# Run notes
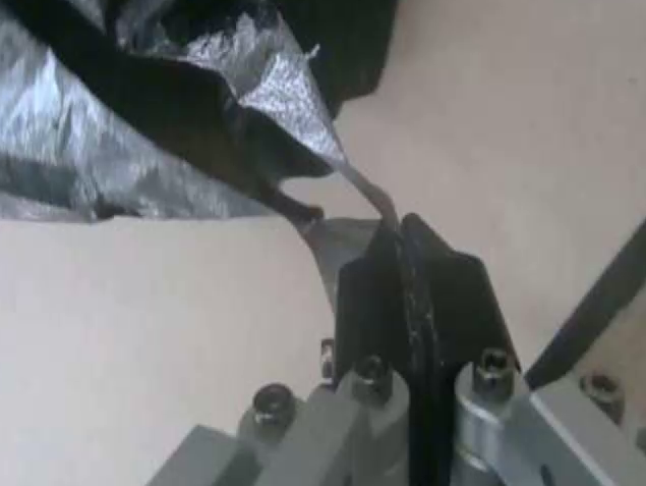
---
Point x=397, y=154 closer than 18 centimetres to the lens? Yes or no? No.
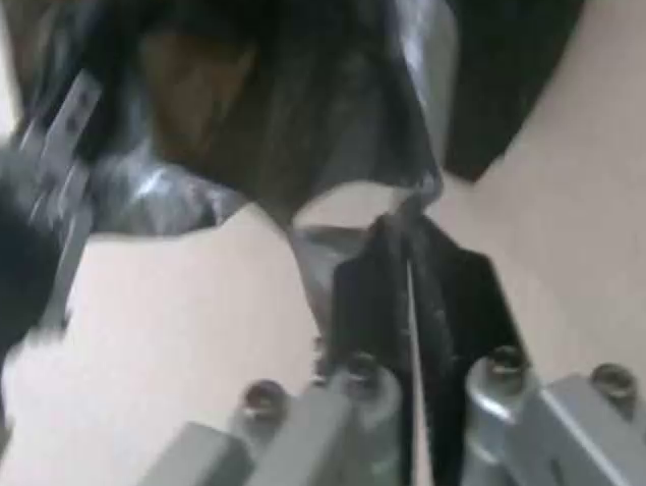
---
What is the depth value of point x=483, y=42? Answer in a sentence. Along the camera's viewing axis, point x=483, y=42 is 31 centimetres out.
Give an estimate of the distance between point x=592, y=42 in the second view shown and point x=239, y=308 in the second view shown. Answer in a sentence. distance from point x=592, y=42 in the second view shown to point x=239, y=308 in the second view shown is roughly 39 centimetres
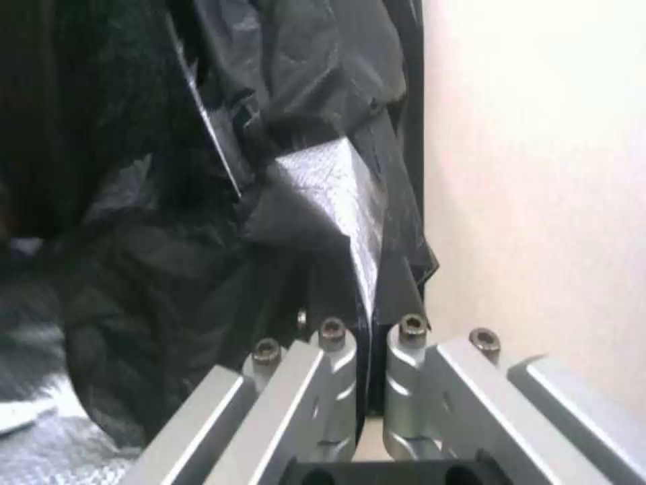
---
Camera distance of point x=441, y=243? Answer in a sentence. The distance from the camera to point x=441, y=243 is 28 centimetres.
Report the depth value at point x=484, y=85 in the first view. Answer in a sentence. In camera coordinates, point x=484, y=85 in the first view has a depth of 41 centimetres.
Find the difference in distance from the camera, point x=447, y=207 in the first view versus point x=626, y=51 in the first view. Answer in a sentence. The camera's distance to point x=447, y=207 in the first view is greater than its distance to point x=626, y=51 in the first view by 8 centimetres.
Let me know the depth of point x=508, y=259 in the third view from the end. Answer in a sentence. Relative to the camera, point x=508, y=259 in the third view from the end sits at a depth of 53 centimetres.
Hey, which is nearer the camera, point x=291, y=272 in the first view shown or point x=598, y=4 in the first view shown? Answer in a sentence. Of the two, point x=291, y=272 in the first view shown and point x=598, y=4 in the first view shown, the one nearest the camera is point x=598, y=4 in the first view shown.
